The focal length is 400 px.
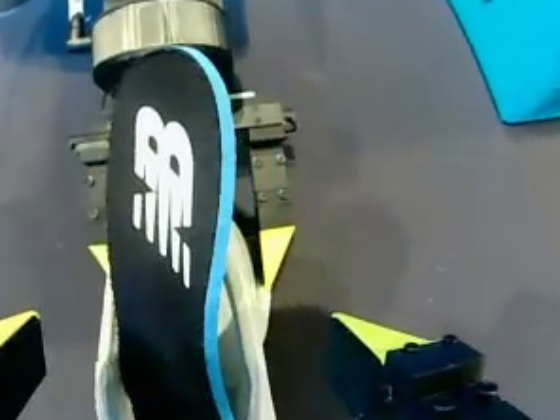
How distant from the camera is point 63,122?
0.298 meters

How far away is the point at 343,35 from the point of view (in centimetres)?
30.8

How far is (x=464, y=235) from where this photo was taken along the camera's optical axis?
10.51 inches

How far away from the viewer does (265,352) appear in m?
0.252

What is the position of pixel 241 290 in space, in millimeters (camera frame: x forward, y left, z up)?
(188, 18, -39)

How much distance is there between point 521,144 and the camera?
0.282 m

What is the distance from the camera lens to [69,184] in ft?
0.929

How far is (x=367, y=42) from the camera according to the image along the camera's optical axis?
1.005 ft

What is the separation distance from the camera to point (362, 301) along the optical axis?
0.849 ft

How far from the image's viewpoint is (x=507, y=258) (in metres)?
0.262

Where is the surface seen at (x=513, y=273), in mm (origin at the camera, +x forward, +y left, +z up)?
(259, -177, -49)

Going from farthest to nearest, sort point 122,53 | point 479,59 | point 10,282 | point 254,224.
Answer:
point 479,59 > point 10,282 > point 254,224 > point 122,53

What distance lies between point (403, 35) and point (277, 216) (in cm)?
20.2

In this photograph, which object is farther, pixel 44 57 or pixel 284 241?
pixel 44 57

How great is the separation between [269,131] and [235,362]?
4.92 inches

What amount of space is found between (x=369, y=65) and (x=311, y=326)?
201mm

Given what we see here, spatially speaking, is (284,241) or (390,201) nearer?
(284,241)

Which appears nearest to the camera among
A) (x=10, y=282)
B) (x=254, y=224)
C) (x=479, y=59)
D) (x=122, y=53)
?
(x=122, y=53)

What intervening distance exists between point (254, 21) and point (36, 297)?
11.46 inches

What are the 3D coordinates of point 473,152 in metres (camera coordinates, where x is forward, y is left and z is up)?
(0.282, -0.153, 0.040)

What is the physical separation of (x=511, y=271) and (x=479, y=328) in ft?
0.156

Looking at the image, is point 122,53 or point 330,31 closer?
point 122,53

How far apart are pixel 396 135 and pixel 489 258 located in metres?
0.114
